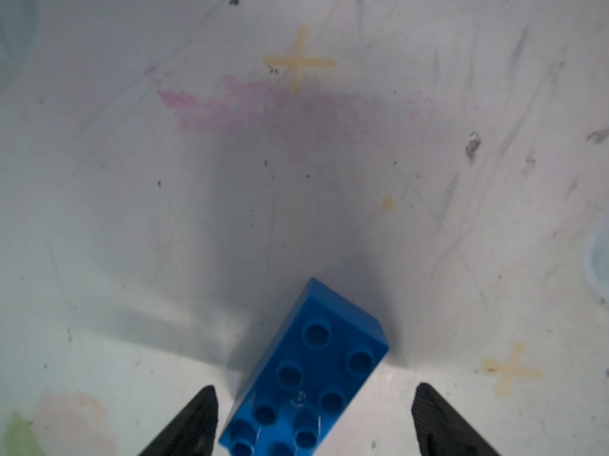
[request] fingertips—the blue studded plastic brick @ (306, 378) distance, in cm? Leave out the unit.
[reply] 1.0
